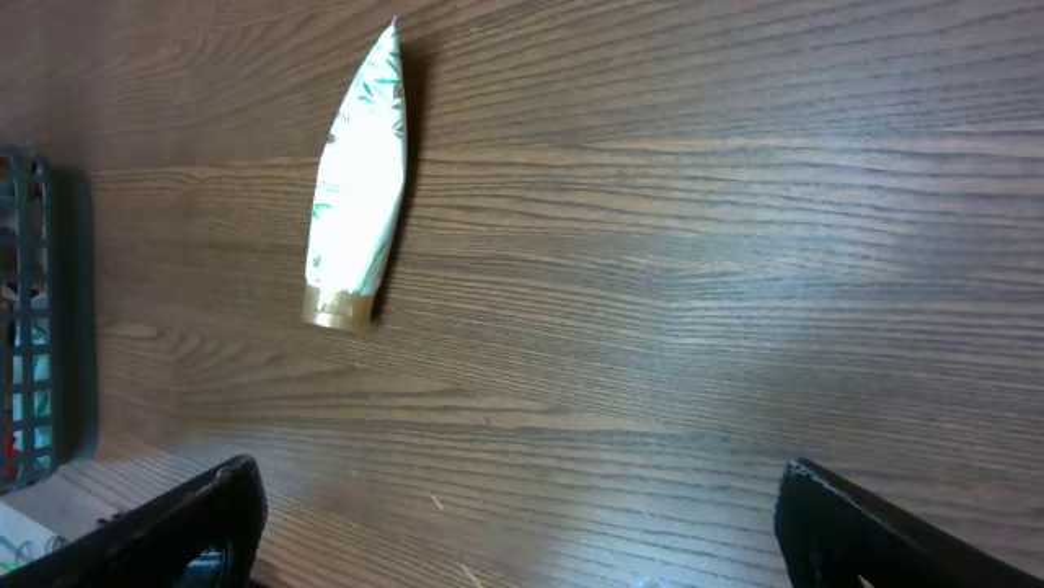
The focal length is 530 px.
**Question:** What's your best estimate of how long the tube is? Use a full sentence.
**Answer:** The maximum extent of the tube is roughly 20.0 cm.

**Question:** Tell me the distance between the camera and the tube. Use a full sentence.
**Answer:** The tube sits 35.9 cm from the camera.

